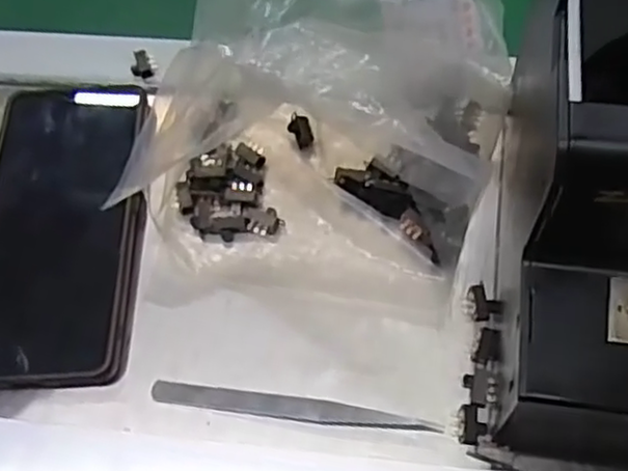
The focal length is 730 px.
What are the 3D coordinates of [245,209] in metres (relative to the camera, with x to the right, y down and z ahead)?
(-0.035, -0.014, 0.380)

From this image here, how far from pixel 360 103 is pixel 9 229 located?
19.7 centimetres

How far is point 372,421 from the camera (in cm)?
32.6

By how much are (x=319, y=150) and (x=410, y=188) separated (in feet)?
0.193

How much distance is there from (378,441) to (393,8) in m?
0.212

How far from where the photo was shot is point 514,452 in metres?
0.315

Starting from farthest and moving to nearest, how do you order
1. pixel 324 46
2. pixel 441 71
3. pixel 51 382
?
pixel 441 71
pixel 51 382
pixel 324 46

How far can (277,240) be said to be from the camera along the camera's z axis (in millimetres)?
378

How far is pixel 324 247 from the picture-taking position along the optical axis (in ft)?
1.218

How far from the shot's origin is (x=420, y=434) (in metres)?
0.330

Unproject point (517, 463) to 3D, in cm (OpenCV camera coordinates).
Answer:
(8.7, 9.7, 31.5)

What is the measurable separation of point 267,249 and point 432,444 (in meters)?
0.123

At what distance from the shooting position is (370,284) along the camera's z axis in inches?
14.10

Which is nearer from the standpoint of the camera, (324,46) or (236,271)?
(324,46)

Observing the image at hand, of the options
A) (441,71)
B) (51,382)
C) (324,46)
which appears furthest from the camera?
(441,71)

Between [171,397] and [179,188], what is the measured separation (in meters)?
0.108

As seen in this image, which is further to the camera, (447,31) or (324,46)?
(447,31)

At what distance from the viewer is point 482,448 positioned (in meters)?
0.317

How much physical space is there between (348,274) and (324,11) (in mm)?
133

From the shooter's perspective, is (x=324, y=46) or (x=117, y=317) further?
(x=117, y=317)

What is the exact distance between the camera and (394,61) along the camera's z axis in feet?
1.247

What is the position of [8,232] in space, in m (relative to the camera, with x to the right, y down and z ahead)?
(-0.153, -0.002, 0.374)

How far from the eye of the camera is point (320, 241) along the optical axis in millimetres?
373
